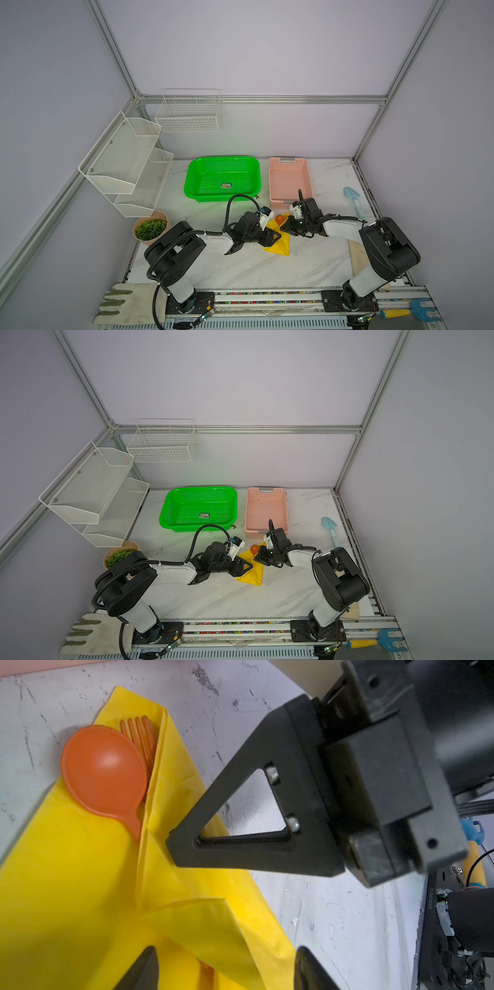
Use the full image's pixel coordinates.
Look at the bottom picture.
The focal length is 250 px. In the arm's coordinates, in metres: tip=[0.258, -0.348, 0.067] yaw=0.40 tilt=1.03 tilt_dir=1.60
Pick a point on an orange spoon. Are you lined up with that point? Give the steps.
Orange spoon: pixel (103, 771)
Going straight down, the gripper lands at: (178, 961)
Gap right in the picture ≈ -0.054 m
Gap up in the picture ≈ 0.080 m
Picture right, in the arm's axes = (cos(yaw), sin(yaw)) = (cos(0.40), sin(0.40)) = (0.921, 0.389)
Picture up, in the arm's axes = (-sin(yaw), cos(yaw)) = (-0.389, 0.921)
Move = gap right × picture right + gap up × picture up = -0.054 × (0.921, 0.389) + 0.080 × (-0.389, 0.921) = (-0.081, 0.053) m
Goal = tip + move = (0.258, -0.348) + (-0.081, 0.053) = (0.177, -0.295) m
Length of the move = √((-0.081)² + 0.053²) = 0.097 m
Lined up (within 0.02 m)? 0.097 ≥ 0.02, so no
